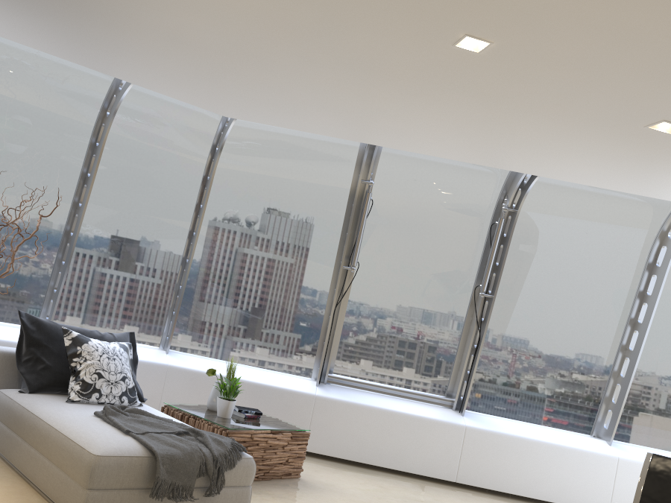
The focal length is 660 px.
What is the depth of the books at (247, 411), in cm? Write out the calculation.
Edge pixels: (233, 410), (261, 415)
Actual span ≈ 25.3 cm
Span in the image = √((261 - 233)² + (415 - 410)²) = 28 px
Depth = focal length · actual span / span in the image = 660 · 25.3 / 28 = 596.4 cm
